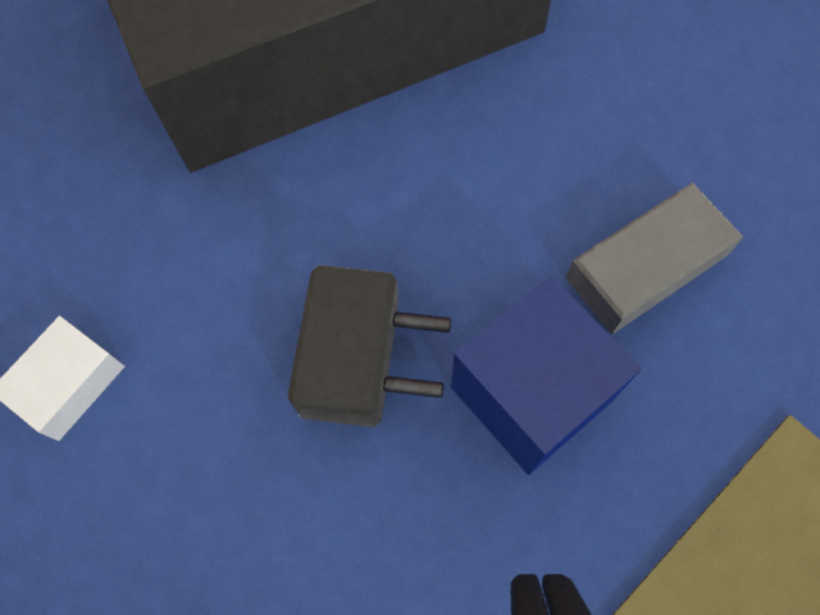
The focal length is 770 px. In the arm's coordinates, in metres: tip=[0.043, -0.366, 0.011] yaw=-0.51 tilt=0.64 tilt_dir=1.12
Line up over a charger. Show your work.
Charger: at (352, 347)
Where the gripper would land if it went straight down: (503, 588)
Error right in the picture ≈ -0.039 m
Error up in the picture ≈ 0.060 m
Picture right, in the arm's axes = (cos(yaw), sin(yaw)) = (cos(-0.51), sin(-0.51)) = (0.873, -0.488)
Picture up, in the arm's axes = (-sin(yaw), cos(yaw)) = (0.488, 0.873)
Move = error right × picture right + error up × picture up = -0.039 × (0.873, -0.488) + 0.060 × (0.488, 0.873) = (-0.005, 0.071) m
New position = tip + move = (0.043, -0.366) + (-0.005, 0.071) = (0.038, -0.295) m
Distance to move = √((-0.005)² + 0.071²) = 0.071 m
Lined up before moving (within 0.02 m)? 0.071 ≥ 0.02, so no
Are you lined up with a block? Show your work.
Block: at (541, 373)
Where the gripper would land if it went straight down: (503, 588)
Error right in the picture ≈ 0.009 m
Error up in the picture ≈ 0.050 m
Picture right, in the arm's axes = (cos(yaw), sin(yaw)) = (cos(-0.51), sin(-0.51)) = (0.873, -0.488)
Picture up, in the arm's axes = (-sin(yaw), cos(yaw)) = (0.488, 0.873)
Move = error right × picture right + error up × picture up = 0.009 × (0.873, -0.488) + 0.050 × (0.488, 0.873) = (0.032, 0.039) m
New position = tip + move = (0.043, -0.366) + (0.032, 0.039) = (0.075, -0.327) m
Distance to move = √(0.032² + 0.039²) = 0.050 m
Lined up (within 0.02 m)? 0.050 ≥ 0.02, so no
